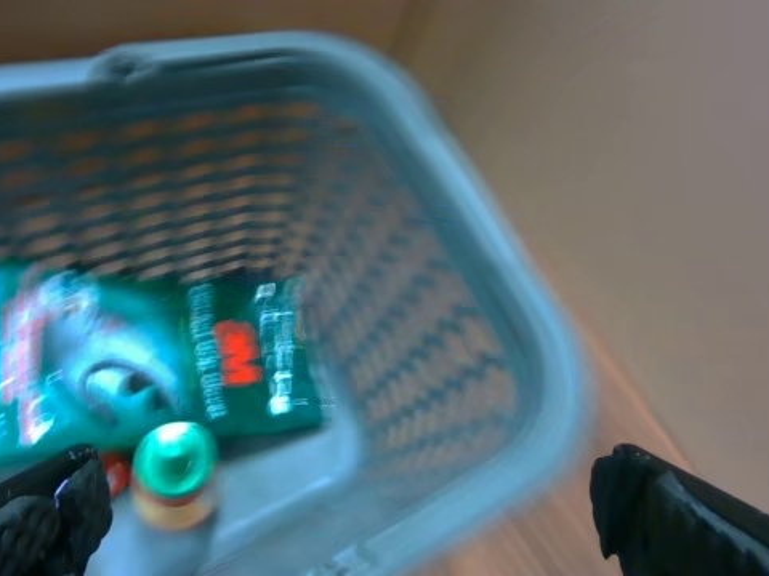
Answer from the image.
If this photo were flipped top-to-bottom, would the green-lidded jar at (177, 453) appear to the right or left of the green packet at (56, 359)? right
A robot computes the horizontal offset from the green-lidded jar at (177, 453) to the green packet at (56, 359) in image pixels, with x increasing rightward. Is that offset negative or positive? negative
